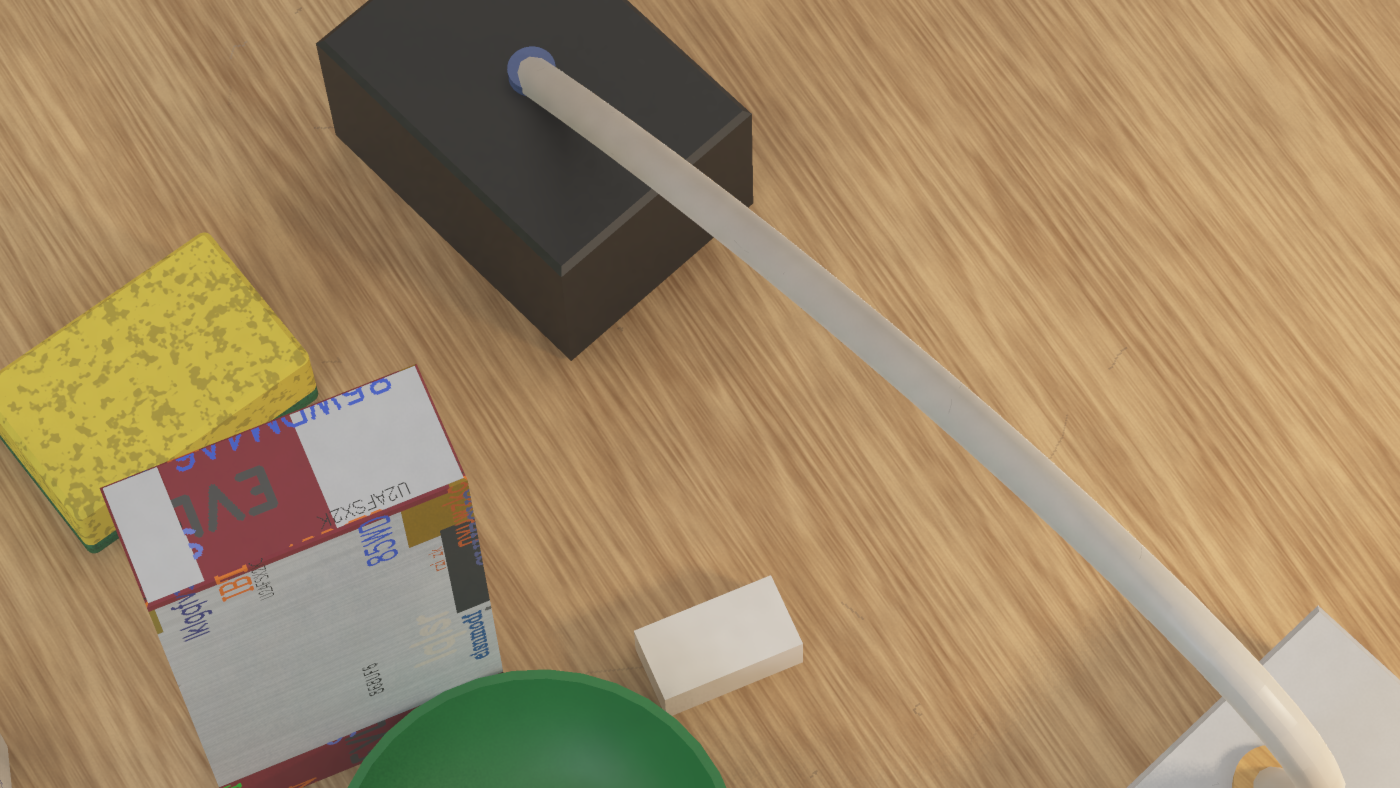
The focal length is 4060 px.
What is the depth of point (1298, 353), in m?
1.299
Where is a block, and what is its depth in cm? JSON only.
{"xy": [718, 646], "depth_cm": 124.5}
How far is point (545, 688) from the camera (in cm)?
122.7
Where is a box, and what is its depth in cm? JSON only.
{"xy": [312, 580], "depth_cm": 110.8}
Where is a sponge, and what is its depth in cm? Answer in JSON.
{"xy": [149, 382], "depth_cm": 126.8}
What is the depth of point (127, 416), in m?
1.264
